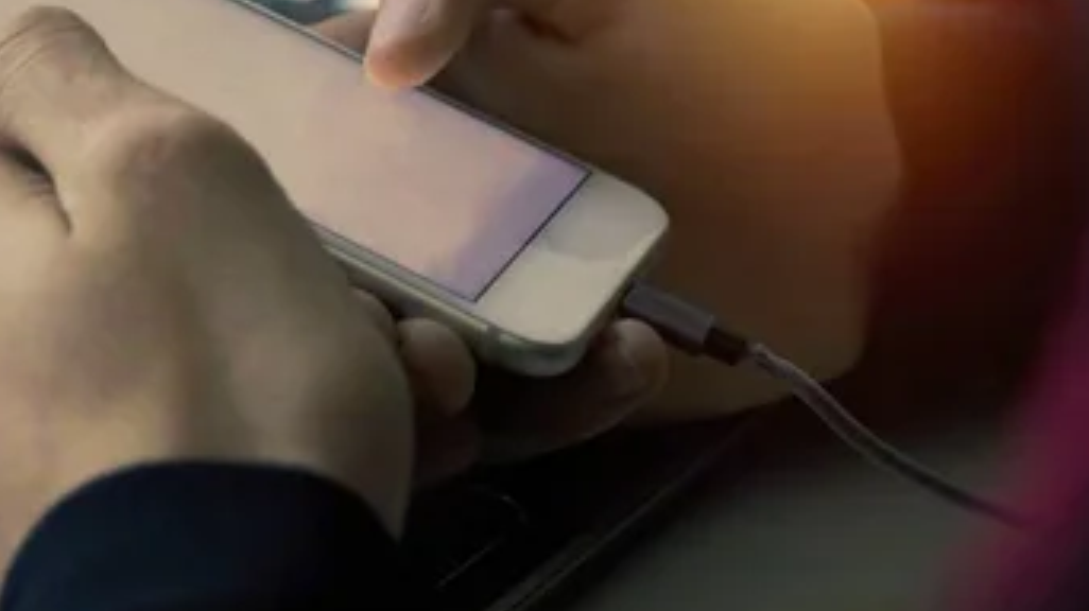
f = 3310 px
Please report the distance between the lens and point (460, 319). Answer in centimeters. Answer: 44.1cm
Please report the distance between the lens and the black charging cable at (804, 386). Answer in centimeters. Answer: 47.1cm
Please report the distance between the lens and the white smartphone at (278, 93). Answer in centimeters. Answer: 47.8cm
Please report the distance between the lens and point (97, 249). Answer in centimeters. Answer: 39.9cm
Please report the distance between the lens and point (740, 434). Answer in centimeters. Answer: 48.2cm
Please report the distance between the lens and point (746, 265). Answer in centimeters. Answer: 51.9cm
